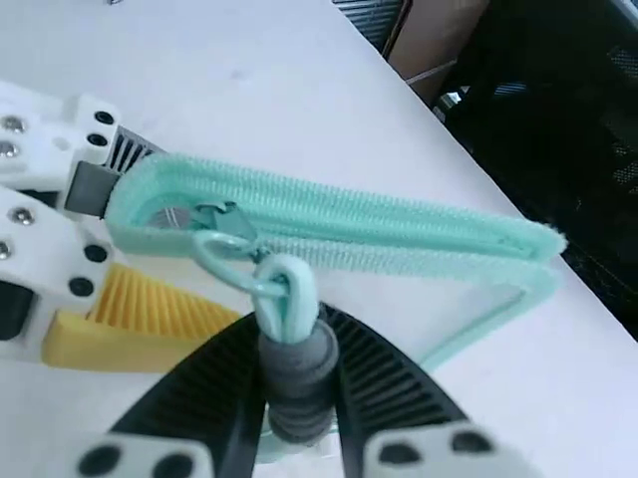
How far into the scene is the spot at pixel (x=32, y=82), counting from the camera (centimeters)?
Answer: 34.9
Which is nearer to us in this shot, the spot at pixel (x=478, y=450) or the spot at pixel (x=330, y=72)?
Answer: spot at pixel (x=478, y=450)
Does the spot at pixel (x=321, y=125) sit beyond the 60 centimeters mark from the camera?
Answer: No
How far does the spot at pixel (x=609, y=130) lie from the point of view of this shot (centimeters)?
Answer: 50.8
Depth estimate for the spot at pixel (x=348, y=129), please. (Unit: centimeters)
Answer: 45.2
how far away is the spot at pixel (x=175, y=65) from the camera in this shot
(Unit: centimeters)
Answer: 41.0
